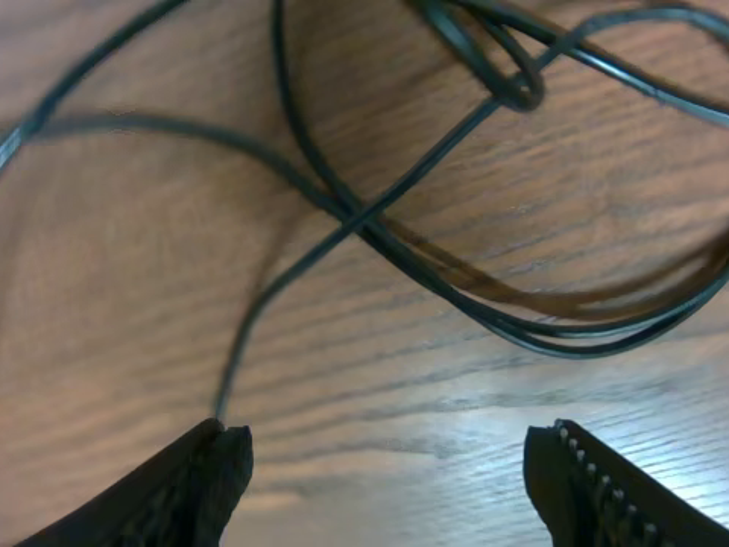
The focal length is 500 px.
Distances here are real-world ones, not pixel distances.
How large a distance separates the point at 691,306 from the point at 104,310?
235 millimetres

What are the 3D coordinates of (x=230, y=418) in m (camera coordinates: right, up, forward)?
(-0.057, -0.061, 0.212)

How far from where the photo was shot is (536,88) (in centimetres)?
17.5

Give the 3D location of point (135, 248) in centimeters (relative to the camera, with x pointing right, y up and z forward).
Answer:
(-9.6, 1.1, 21.2)

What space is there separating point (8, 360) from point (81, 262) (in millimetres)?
60

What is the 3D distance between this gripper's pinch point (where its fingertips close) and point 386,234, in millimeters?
107

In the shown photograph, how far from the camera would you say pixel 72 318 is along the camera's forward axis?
0.725 feet

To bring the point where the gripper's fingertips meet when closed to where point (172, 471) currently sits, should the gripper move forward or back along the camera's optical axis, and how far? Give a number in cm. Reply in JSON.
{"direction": "back", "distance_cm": 2.3}

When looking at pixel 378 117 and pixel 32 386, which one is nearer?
pixel 378 117

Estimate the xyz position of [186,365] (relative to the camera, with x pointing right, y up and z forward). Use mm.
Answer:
(-75, -39, 213)

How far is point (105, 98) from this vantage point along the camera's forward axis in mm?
207

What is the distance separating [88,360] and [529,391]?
18.8cm

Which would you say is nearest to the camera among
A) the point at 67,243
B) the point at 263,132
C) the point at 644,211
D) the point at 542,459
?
the point at 542,459

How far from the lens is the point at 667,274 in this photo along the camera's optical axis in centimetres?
17.3

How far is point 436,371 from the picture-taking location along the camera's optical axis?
0.19 metres

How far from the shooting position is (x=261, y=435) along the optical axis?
210 millimetres

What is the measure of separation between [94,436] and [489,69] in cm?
22.7

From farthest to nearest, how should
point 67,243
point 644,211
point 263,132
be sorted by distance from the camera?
point 67,243, point 263,132, point 644,211

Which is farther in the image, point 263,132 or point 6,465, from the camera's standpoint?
point 6,465

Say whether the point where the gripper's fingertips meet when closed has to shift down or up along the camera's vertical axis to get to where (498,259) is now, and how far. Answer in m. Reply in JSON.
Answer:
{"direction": "up", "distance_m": 0.039}

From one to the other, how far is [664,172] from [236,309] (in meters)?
0.17

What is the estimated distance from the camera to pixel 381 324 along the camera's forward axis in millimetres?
195

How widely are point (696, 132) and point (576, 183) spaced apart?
44 mm

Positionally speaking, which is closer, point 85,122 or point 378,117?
point 378,117

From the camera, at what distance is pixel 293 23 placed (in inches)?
7.46

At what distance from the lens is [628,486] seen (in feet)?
0.22

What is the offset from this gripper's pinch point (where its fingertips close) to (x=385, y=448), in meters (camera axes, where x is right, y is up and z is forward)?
(0.005, -0.038, 0.105)
